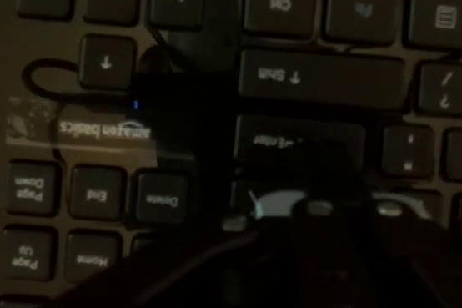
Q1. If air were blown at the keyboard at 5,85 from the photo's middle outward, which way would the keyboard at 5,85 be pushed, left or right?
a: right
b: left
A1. b

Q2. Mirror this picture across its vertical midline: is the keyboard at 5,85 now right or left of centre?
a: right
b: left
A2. a

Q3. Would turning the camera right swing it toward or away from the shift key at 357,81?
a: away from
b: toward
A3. b

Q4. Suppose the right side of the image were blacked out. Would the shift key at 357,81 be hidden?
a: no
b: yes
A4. b

